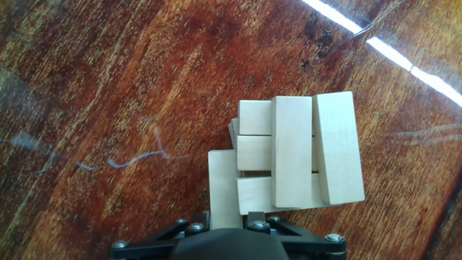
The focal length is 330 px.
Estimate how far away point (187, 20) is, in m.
0.32
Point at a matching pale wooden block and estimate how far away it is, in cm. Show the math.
Position in the image: (334, 121)
Endpoints: (330, 93), (343, 202)
Apparent size = sqrt((343 - 330)^2 + (202 - 93)^2) = 110 px
Physical size ≈ 7.5 cm
Depth = focal length * physical size / apparent size = 330 * 7.5 / 110 = 22.5 cm
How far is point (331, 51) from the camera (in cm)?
33.4
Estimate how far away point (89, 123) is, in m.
0.31
